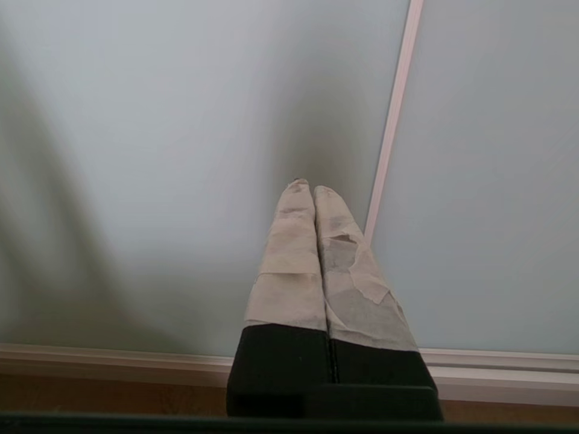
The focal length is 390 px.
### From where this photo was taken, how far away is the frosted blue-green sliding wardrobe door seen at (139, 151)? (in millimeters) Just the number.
505

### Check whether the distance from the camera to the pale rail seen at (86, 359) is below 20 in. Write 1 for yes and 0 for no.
0

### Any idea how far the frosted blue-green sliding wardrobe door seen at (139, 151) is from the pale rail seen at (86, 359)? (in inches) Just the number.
20.3

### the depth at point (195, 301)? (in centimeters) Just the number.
69.6

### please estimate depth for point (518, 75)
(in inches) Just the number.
17.6

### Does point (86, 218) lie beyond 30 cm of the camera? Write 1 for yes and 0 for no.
1

